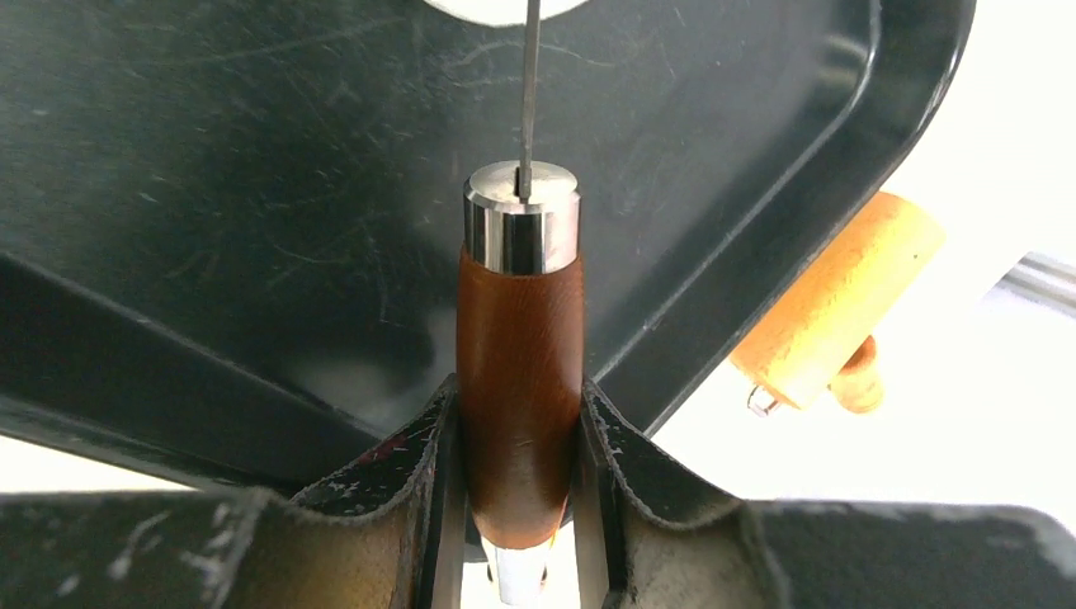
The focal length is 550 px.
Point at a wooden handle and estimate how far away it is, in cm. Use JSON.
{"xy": [520, 311], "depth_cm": 9.9}
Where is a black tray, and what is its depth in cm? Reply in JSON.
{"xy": [244, 138], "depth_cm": 10.1}
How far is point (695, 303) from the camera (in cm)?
19.4
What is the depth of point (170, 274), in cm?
10.4
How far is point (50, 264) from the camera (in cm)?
9.4
